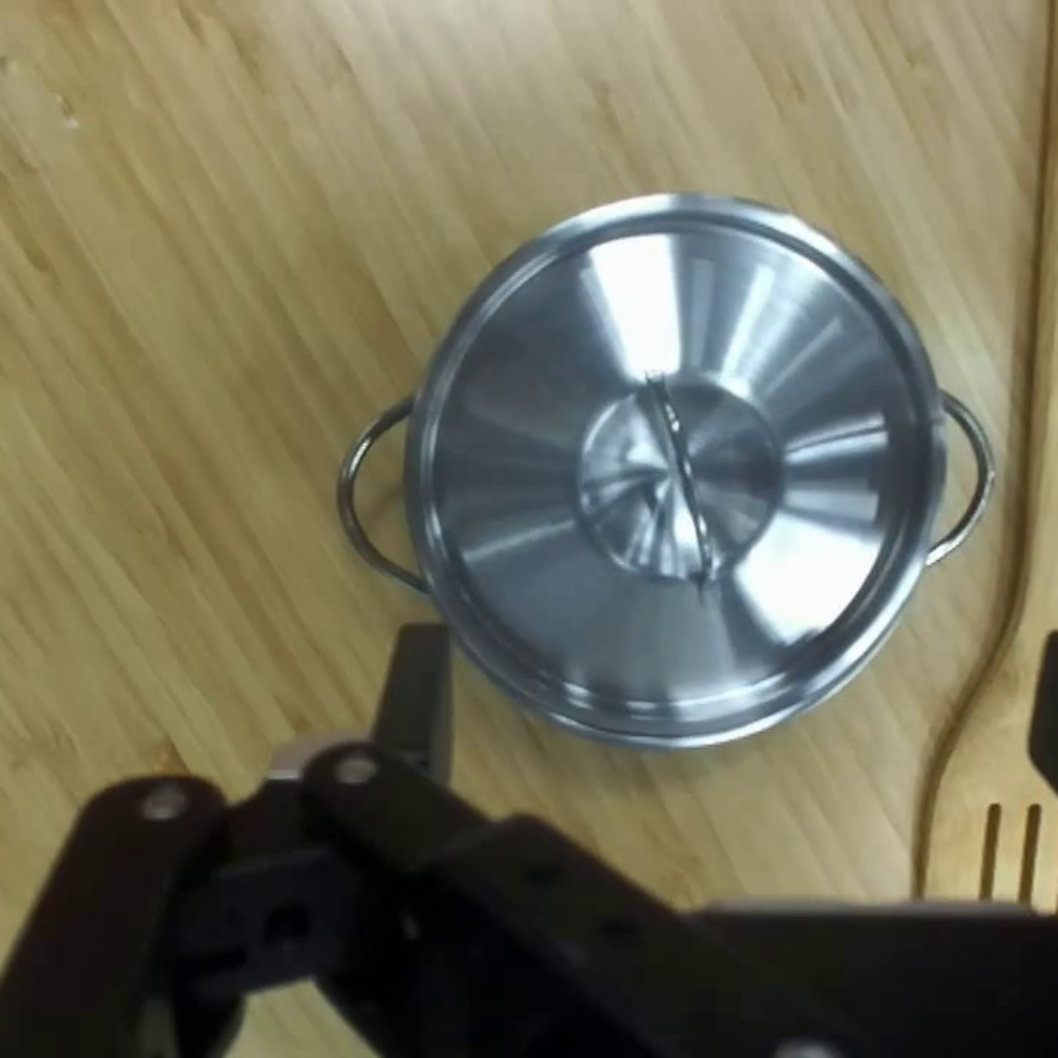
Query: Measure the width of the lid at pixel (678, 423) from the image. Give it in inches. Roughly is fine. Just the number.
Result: 5
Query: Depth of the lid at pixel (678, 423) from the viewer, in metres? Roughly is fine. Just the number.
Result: 0.23
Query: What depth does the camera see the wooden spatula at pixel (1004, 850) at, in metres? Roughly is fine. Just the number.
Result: 0.31
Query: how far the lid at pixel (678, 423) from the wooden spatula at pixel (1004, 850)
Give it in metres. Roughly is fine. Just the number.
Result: 0.18
